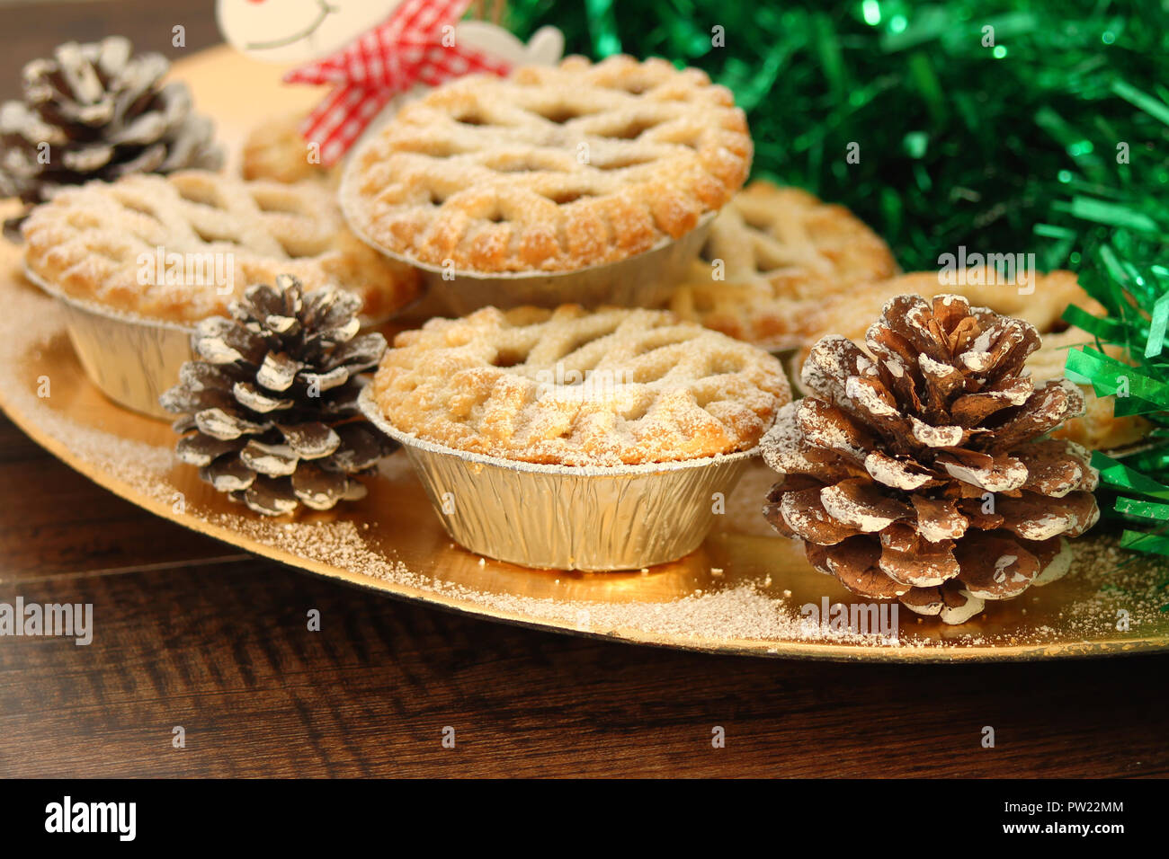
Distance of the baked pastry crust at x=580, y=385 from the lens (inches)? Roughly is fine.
12
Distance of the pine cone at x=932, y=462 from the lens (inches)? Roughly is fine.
11
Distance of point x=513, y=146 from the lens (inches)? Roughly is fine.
13
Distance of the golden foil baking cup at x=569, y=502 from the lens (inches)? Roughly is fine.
12
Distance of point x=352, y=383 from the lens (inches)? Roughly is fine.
13
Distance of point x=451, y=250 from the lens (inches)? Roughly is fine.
13
